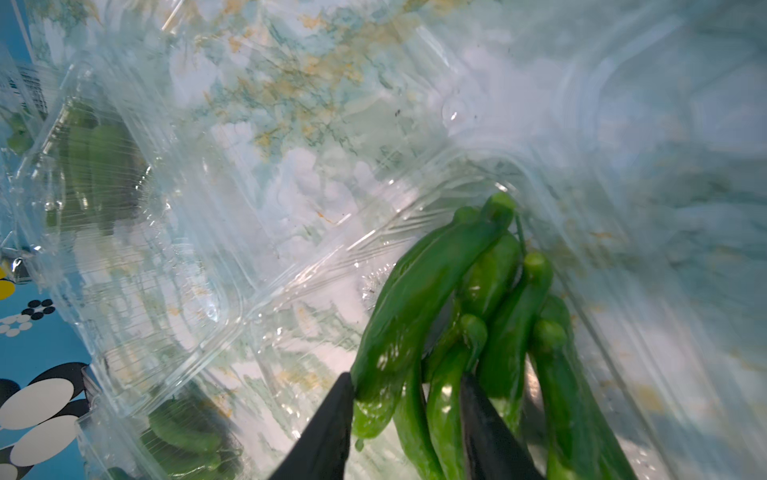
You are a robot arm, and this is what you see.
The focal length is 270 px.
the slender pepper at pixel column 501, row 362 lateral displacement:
Right: 3.6 cm.
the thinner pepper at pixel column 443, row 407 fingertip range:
1.7 cm.
